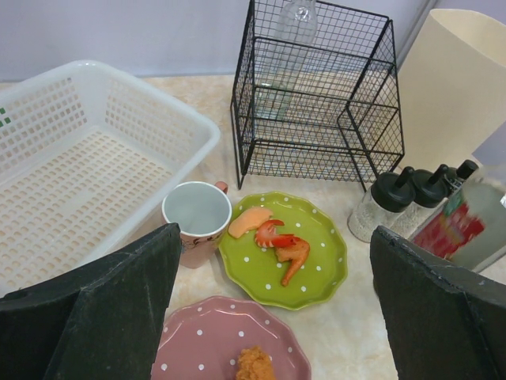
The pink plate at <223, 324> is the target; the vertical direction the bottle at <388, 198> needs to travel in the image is down.
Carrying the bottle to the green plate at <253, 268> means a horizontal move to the left in the frame.
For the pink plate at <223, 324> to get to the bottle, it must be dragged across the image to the right.
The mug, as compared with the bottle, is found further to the left in the image.
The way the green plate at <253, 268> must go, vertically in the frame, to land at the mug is up.
